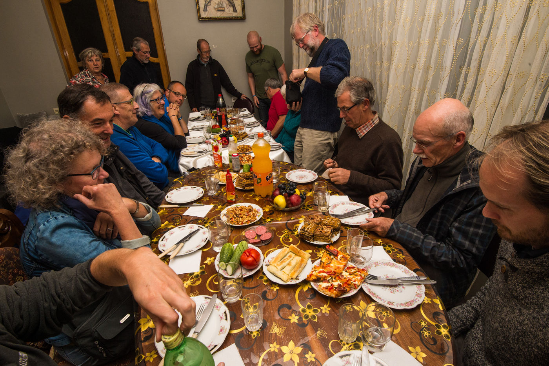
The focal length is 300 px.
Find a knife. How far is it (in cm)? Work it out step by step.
Pixel: (399, 281)
Endpoints: (364, 281), (436, 282)
Size in the image = √((436 - 364)² + (282 - 281)²) = 72 px
Physical size ≈ 22.0 cm
Distance = focal length · physical size / size in the image = 300 · 22.0 / 72 = 91.7 cm
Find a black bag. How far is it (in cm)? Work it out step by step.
Pixel: (105, 326)
Endpoints: (83, 352), (131, 293)
Size in the image = √((131 - 83)² + (352 - 293)²) = 76 px
Physical size ≈ 25.8 cm
Distance = focal length · physical size / size in the image = 300 · 25.8 / 76 = 101.8 cm
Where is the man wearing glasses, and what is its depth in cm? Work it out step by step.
Pixel: (439, 202)
Endpoints: (439, 101), (447, 307)
Size in the image = √((447 - 439)² + (307 - 101)²) = 206 px
Physical size ≈ 84.3 cm
Distance = focal length · physical size / size in the image = 300 · 84.3 / 206 = 122.8 cm
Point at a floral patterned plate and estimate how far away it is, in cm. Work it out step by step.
Pixel: (210, 327)
Endpoints: (162, 356), (228, 312)
Size in the image = √((228 - 162)² + (356 - 312)²) = 79 px
Physical size ≈ 22.2 cm
Distance = focal length · physical size / size in the image = 300 · 22.2 / 79 = 84.3 cm
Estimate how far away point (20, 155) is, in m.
0.988
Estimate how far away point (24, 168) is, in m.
0.970
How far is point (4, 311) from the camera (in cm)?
74.8
